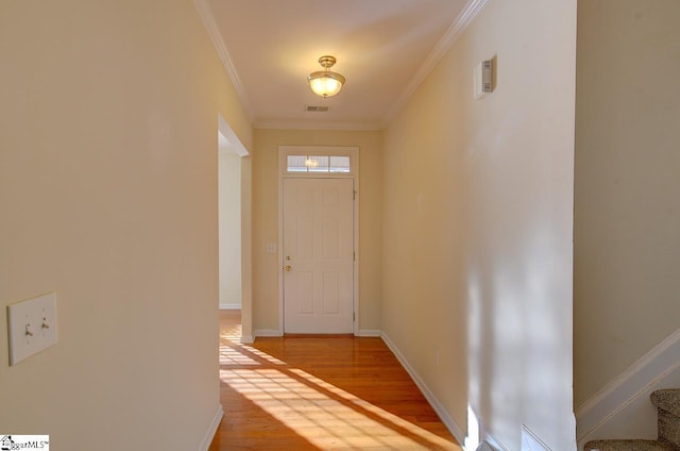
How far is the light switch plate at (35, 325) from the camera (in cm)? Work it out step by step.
Edges: (54, 293), (10, 365)
Physical size ≈ 18.8 cm
Apparent size = sqrt((54 - 10)^2 + (365 - 293)^2) = 84 px
Focal length ≈ 330 px
Depth = focal length * physical size / apparent size = 330 * 18.8 / 84 = 73.9 cm
